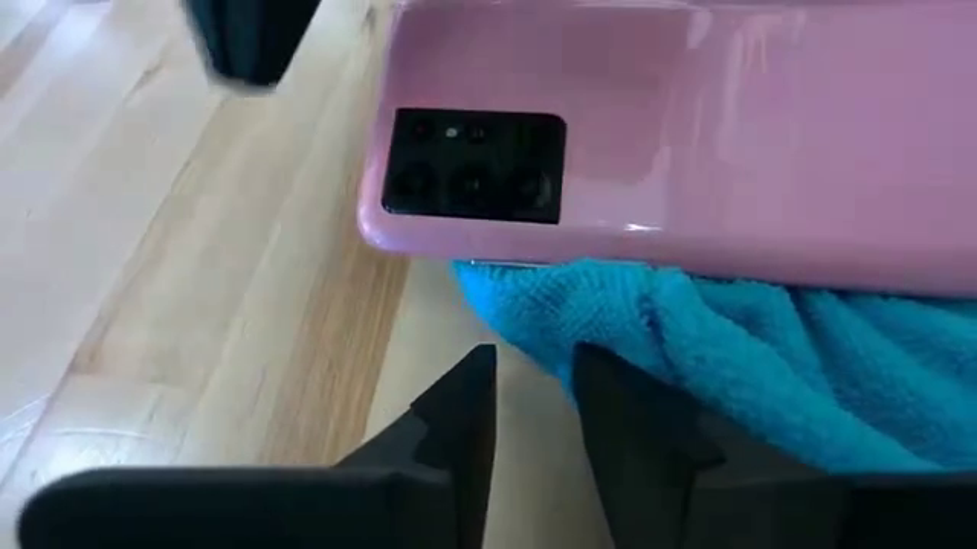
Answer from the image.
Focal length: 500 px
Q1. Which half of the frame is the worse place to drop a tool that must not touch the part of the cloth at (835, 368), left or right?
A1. right

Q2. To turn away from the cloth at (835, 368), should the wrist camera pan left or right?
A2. left

